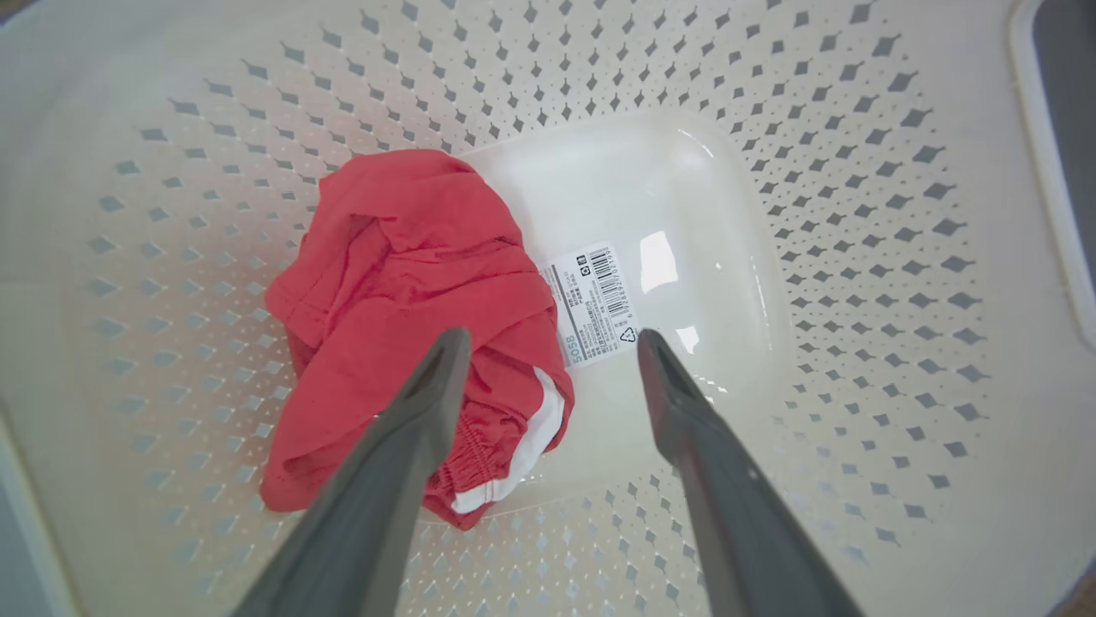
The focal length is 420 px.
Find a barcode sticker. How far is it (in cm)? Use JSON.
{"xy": [590, 304], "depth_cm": 25.9}
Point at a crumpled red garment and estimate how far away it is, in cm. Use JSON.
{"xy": [403, 283], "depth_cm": 17.6}
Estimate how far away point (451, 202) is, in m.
0.178
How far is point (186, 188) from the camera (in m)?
0.152
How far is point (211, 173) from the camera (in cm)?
15.8
